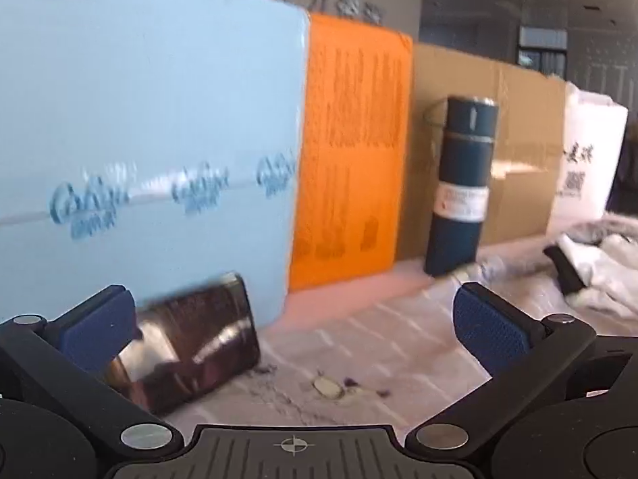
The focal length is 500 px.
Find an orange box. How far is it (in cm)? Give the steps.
Pixel: (360, 65)
Edge pixels: (342, 280), (363, 24)
Span in the image = √((363 - 342)² + (280 - 24)²) = 257 px
True span ≈ 28.4 cm
Distance = focal length × true span / span in the image = 500 × 28.4 / 257 = 55.3 cm
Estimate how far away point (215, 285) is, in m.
0.346
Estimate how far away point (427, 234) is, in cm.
63.8
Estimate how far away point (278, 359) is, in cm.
37.1
